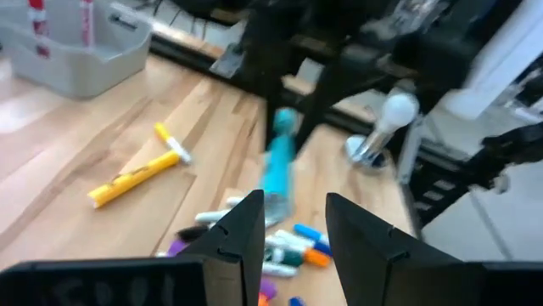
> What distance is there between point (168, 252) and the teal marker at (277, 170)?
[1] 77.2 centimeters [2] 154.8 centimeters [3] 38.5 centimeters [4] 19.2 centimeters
[4]
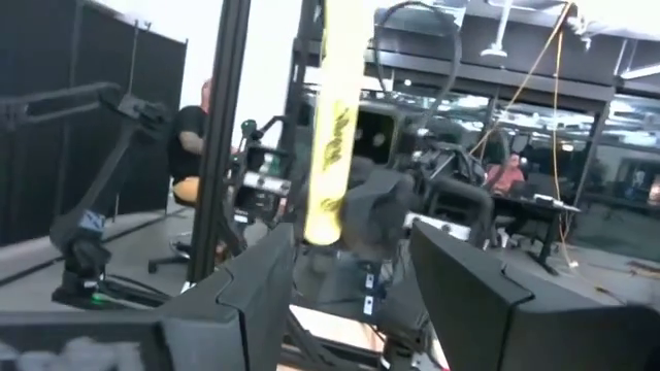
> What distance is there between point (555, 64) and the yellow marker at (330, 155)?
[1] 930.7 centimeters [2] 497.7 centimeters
[2]
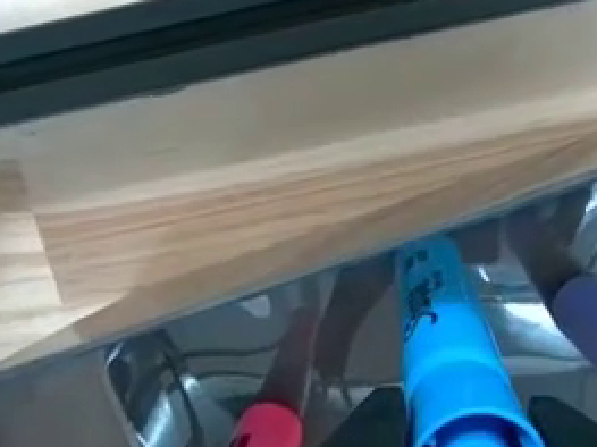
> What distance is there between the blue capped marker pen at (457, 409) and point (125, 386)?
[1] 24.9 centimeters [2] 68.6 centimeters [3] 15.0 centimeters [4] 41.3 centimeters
[3]
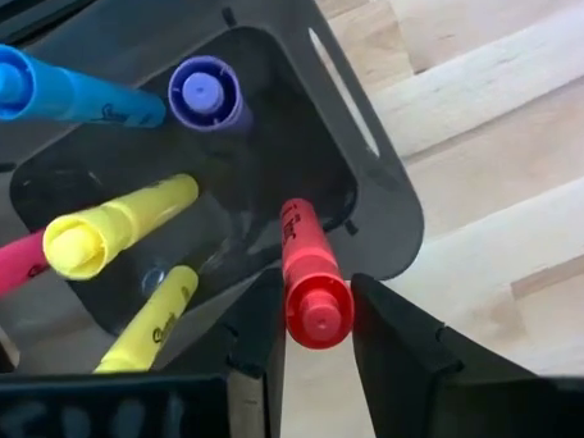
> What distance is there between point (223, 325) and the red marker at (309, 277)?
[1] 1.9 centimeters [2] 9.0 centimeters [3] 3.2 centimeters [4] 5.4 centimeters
[3]
